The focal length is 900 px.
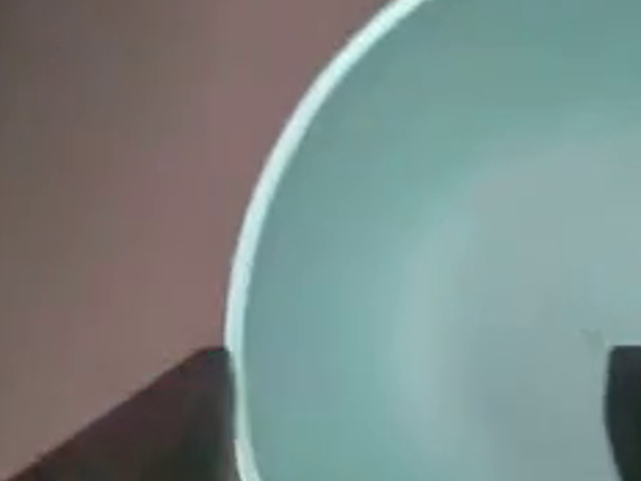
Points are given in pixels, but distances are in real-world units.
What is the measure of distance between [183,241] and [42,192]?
0.036m

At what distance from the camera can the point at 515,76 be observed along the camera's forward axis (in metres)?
0.179

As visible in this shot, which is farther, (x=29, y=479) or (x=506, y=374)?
(x=506, y=374)

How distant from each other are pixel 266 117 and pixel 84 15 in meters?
0.052

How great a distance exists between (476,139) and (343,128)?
0.047 m

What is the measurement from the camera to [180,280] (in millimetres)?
210

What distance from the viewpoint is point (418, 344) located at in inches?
8.08

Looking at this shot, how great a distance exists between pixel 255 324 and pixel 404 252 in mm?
61

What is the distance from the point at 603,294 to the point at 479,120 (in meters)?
0.052

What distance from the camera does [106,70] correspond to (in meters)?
0.218

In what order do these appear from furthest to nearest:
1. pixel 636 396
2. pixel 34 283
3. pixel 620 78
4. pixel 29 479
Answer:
pixel 34 283 → pixel 620 78 → pixel 636 396 → pixel 29 479

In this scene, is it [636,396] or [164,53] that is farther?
[164,53]

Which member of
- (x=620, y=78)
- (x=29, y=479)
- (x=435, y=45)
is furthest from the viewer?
(x=620, y=78)

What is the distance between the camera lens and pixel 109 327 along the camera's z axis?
0.690 feet

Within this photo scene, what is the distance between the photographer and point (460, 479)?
20.0 centimetres

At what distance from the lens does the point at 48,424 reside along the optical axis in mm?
209

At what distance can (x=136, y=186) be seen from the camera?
0.214 m

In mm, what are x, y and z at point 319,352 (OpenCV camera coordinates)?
(0, 22, 174)

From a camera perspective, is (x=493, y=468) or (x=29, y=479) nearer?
(x=29, y=479)

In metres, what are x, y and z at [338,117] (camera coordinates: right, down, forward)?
(0.003, -0.021, 0.153)

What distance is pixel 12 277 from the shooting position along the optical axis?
0.213 meters

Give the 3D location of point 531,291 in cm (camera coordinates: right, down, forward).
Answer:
(4.9, 1.2, 20.6)

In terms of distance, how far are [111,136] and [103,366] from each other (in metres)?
0.054
